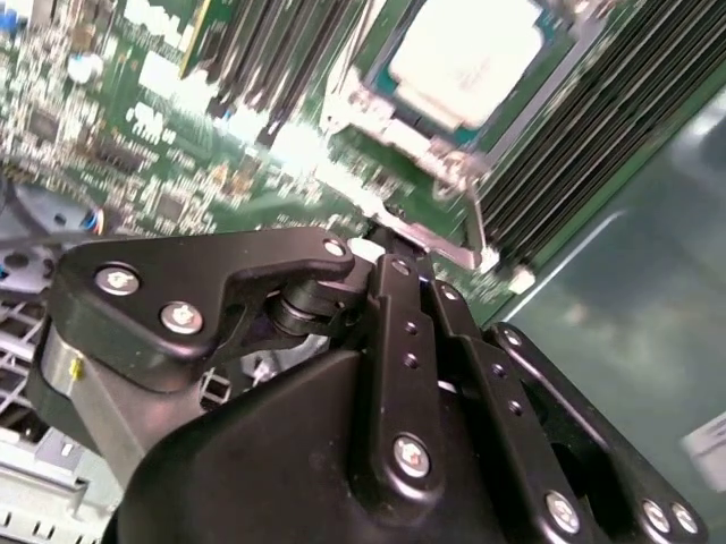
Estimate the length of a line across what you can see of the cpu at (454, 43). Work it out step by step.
Physical size ~ 4.3 cm
Edges: (415, 19), (516, 81)
Apparent size = sqrt((516 - 415)**2 + (81 - 19)**2) = 119 px
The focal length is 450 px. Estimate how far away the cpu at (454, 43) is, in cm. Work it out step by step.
Depth = focal length * physical size / apparent size = 450 * 4.3 / 119 = 16.3 cm
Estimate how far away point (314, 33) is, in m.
0.163
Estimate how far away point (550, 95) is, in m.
0.172
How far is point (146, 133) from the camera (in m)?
0.188
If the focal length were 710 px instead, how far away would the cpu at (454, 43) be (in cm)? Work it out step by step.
Depth = focal length * physical size / apparent size = 710 * 4.3 / 119 = 25.7 cm
